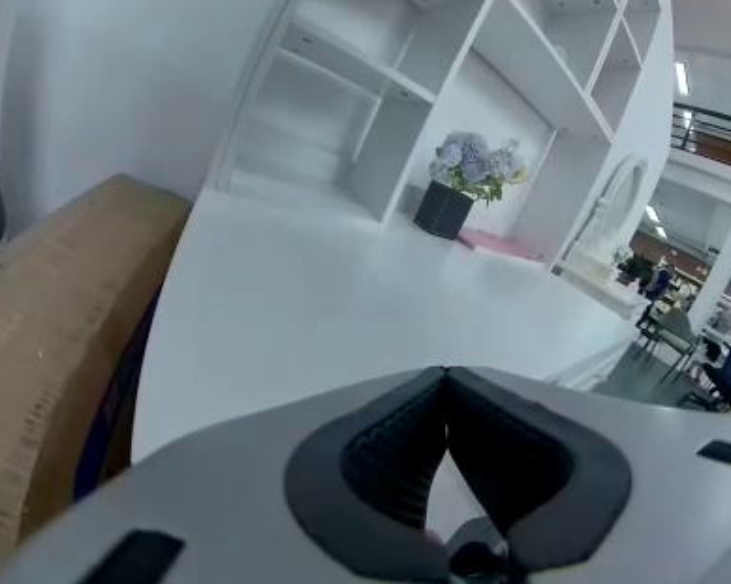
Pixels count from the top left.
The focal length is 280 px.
Please report the distance between the lens and the spot at pixel <513, 220>. (in centimeters) Roughly is fine. Leave out the unit.
Answer: 94
Does the spot at pixel <357, 138> or the spot at pixel <641, 115> sit farther from the camera?
Answer: spot at pixel <641, 115>
Would you say the spot at pixel <560, 239> or the spot at pixel <440, 190> is farther from the camera?
Answer: spot at pixel <560, 239>
Taking depth into account, what's the distance between the spot at pixel <436, 199> and the spot at pixel <357, 138> in centimeters? Roughly is fine. Leave out the unit.
Answer: 24
Work out how far the spot at pixel <297, 166> is from the camera's viewpoint. (in centimeters) Roughly is fine. Leave out the unit.
Answer: 59
